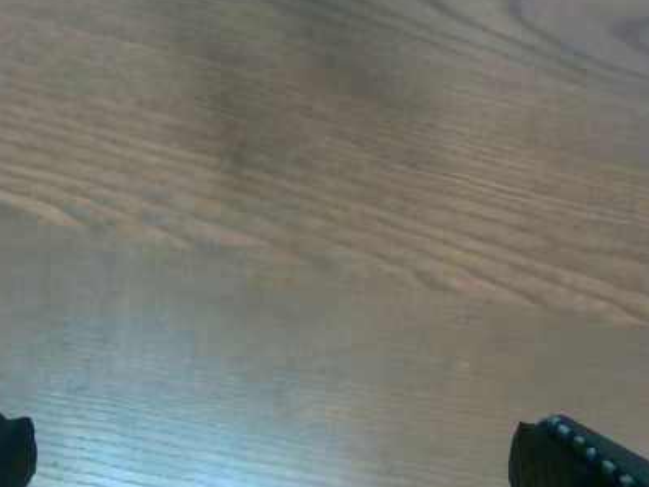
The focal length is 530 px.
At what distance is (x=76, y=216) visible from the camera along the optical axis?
14.01 inches

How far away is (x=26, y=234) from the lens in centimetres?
34.7

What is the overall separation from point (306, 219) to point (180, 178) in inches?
3.78

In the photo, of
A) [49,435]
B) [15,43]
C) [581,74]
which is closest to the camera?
[49,435]

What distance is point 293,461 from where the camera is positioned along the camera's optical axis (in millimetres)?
372

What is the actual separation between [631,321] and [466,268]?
0.485 ft

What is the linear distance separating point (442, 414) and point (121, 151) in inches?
11.96

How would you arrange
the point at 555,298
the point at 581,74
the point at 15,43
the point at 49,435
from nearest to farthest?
the point at 49,435, the point at 15,43, the point at 555,298, the point at 581,74

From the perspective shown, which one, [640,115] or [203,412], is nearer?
[203,412]

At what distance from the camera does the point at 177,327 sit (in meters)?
0.364

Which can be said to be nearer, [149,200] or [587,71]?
[149,200]

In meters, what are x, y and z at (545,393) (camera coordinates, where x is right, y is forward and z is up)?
(0.170, 0.423, -0.116)

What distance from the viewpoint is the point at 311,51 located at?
1.345 feet

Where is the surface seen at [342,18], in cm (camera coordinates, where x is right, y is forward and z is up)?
(1.3, 41.9, 17.4)

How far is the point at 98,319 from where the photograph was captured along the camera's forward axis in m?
0.352

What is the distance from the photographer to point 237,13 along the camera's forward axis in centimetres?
40.0

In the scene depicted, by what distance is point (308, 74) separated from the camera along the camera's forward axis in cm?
40.7

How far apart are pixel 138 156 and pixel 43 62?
94 mm

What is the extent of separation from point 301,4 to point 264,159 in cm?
12.7

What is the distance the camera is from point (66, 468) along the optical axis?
1.104 feet

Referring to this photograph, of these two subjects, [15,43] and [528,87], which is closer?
[15,43]

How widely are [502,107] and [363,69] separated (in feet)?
0.386

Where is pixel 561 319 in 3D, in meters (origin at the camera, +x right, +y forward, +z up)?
(0.185, 0.433, -0.060)
